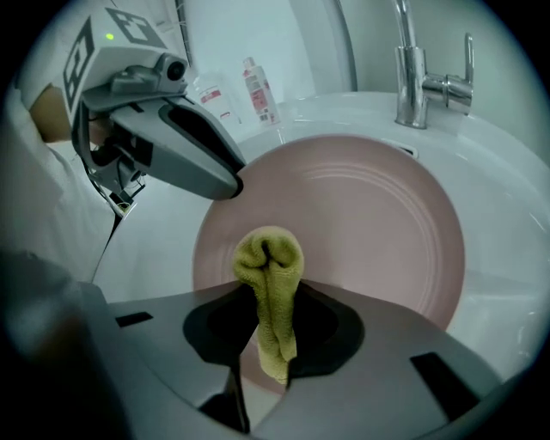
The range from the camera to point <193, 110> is 8 centimeters.
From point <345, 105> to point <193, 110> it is 29 centimeters.
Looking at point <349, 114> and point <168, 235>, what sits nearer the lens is point <349, 114>.
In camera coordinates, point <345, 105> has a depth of 20 centimeters.
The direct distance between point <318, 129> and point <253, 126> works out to 27 centimeters.
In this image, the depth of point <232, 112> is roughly 101 centimeters.
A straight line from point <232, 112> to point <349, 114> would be 131 centimeters long.
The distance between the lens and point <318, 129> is 21 centimeters.
